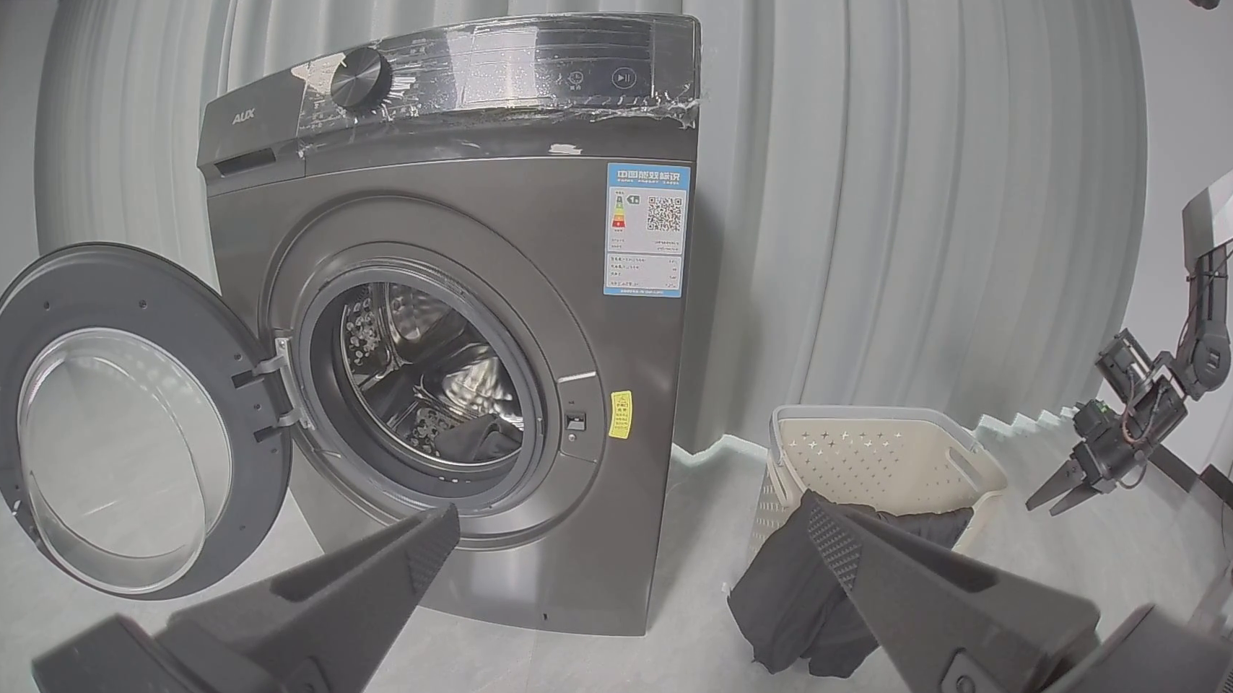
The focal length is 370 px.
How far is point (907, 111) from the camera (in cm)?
71.1
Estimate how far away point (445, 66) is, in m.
0.26
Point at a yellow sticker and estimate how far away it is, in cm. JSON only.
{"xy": [619, 427], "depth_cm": 36.7}
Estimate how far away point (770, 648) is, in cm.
42.5
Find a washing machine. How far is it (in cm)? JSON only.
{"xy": [450, 219], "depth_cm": 31.1}
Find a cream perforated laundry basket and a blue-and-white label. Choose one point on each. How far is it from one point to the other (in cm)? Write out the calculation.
Cream perforated laundry basket: at (889, 458), depth ≈ 62.8 cm
Blue-and-white label: at (648, 196), depth ≈ 29.4 cm
Difference across the image ≈ 63.4 cm
Depth difference = 62.8 − 29.4 = 33.4 cm
Total distance = √(difference across the image² + depth difference²) = √(63.4² + 33.4²) = 71.7 cm
